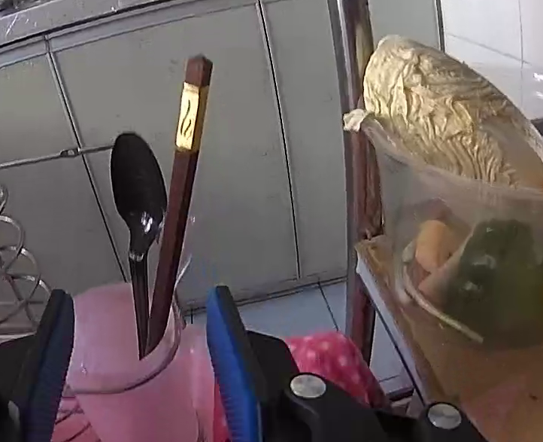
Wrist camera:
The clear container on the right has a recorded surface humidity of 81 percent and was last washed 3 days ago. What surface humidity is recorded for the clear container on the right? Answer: 81 percent
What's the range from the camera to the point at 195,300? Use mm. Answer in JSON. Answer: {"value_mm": 1076}
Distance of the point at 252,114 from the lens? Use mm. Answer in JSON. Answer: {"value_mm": 866}
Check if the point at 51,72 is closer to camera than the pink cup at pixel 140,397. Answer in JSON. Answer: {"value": false}
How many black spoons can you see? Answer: Just one
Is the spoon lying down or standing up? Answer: The spoon is standing upright in a pink cup.
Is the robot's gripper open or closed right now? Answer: The gripper is open, with a gap between its fingers.
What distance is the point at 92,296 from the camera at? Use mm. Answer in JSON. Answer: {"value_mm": 221}
